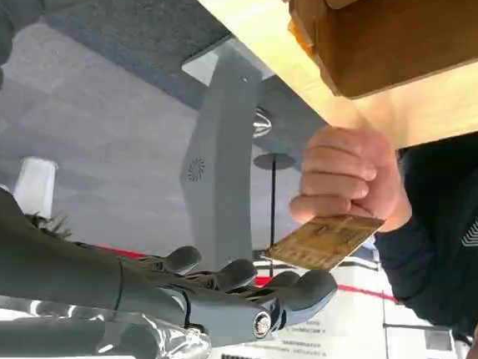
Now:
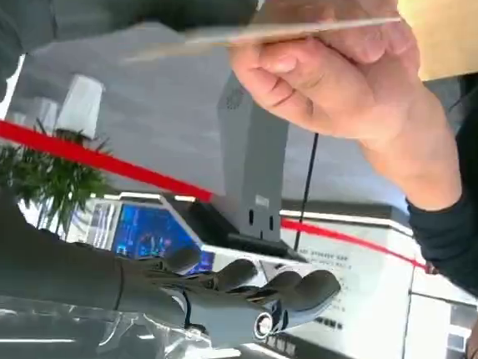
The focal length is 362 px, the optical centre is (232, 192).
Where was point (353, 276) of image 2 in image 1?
[328, 320]
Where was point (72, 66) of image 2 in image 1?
[22, 150]
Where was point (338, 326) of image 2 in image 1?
out of view
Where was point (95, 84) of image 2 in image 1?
[47, 164]
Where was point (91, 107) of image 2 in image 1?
[45, 186]
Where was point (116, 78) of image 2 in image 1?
[70, 157]
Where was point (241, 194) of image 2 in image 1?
[216, 262]
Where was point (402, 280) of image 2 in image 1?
[375, 315]
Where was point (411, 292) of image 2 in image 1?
[385, 325]
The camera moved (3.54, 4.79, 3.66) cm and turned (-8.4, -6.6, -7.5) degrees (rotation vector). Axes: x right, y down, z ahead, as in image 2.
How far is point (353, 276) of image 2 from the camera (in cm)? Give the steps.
Match in image 1: (328, 320)
Lens distortion: small
Corrected for the turn = (328, 320) rotated by (8.4, 6.6, 7.5) degrees = (355, 280)
Shift in y = 280 − 276 = 4 px, too small to triangulate
Estimated depth ≈ 494.3 cm
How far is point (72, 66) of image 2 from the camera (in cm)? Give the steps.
Match in image 1: (22, 150)
Lens distortion: small
Corrected for the turn = (22, 150) rotated by (8.4, 6.6, 7.5) degrees = (79, 75)
Shift in y = 75 − 66 = 9 px, too small to triangulate
Estimated depth ≈ 243.7 cm
